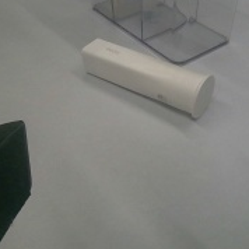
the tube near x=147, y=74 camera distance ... 0.180 meters.
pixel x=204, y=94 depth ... 0.174 meters.
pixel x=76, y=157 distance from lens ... 0.166 meters.
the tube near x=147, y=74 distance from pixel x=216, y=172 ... 0.069 meters.
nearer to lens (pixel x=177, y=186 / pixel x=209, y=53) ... Pixel x=177, y=186.
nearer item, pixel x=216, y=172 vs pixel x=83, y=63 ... Pixel x=216, y=172.
